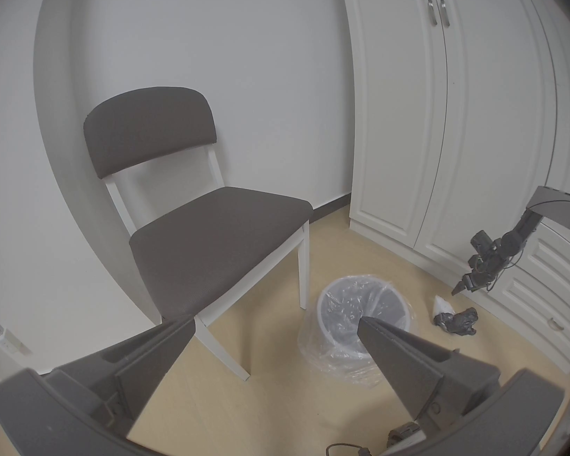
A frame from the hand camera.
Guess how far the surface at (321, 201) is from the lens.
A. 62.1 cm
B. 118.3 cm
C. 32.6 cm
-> B
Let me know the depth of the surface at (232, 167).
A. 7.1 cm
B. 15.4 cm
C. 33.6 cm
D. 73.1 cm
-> D
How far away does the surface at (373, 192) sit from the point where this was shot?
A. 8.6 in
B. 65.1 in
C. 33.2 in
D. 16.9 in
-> C
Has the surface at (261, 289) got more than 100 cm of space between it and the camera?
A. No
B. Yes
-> A
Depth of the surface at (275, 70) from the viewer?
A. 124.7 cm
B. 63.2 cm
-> B
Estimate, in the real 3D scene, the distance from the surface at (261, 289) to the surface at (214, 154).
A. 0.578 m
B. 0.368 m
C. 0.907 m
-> A
